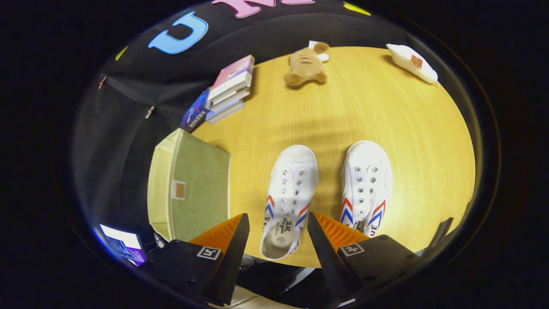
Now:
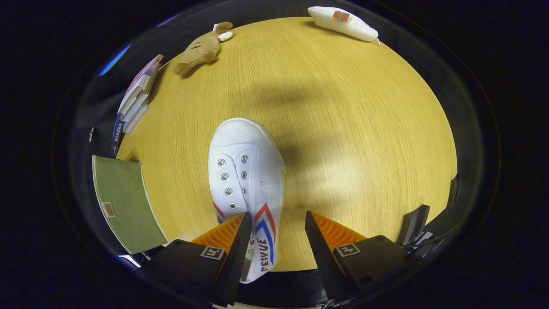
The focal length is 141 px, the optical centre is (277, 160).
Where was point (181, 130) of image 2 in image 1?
[297, 135]
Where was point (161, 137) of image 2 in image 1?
[267, 136]
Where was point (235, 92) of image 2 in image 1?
[354, 117]
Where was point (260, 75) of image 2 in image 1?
[371, 108]
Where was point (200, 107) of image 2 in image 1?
[321, 121]
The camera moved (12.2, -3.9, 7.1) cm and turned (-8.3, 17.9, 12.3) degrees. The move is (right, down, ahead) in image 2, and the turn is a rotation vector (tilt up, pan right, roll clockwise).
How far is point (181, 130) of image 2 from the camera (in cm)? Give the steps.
In image 1: (297, 135)
Lens distortion: too large to triangulate
Depth ~ 22.6 cm
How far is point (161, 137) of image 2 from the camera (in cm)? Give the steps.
In image 1: (267, 136)
Lens distortion: too large to triangulate
Depth ~ 24.3 cm
